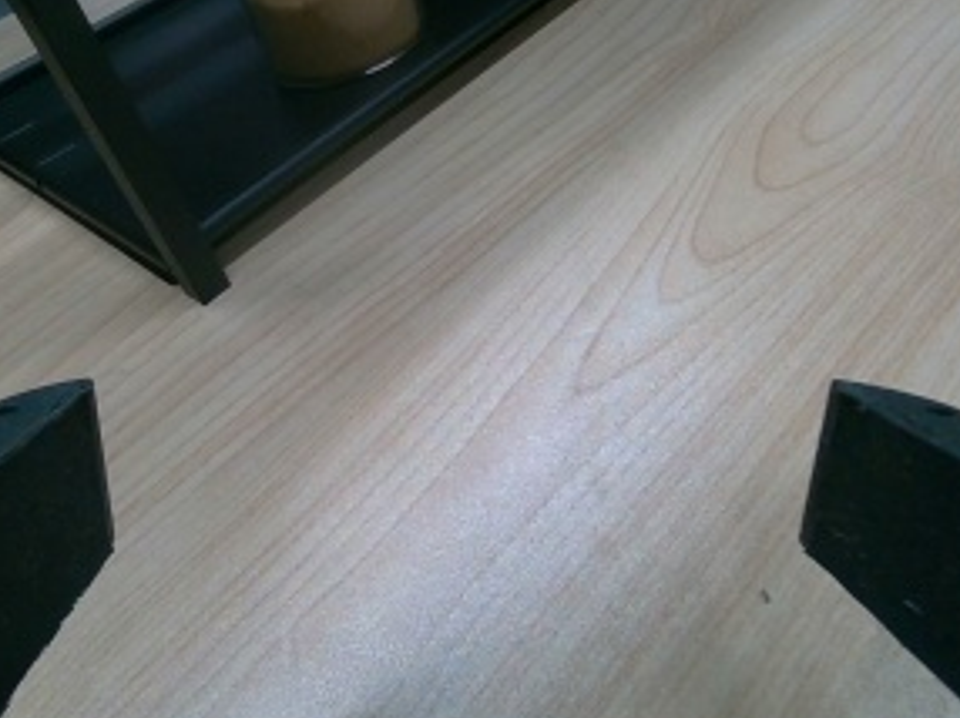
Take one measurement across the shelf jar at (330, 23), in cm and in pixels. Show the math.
Real size ≈ 5.2 cm
Endpoints: (256, 23), (417, 23)
Size in the image = 417 - 256 = 161 px
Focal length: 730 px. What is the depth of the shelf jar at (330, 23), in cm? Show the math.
Depth = focal length × real size / size in the image = 730 × 5.2 / 161 = 23.6 cm
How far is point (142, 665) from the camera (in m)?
0.12
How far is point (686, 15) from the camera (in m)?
0.23
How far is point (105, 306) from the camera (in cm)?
19.6
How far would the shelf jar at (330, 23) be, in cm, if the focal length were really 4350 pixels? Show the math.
Depth = focal length × real size / size in the image = 4350 × 5.2 / 161 = 140.5 cm
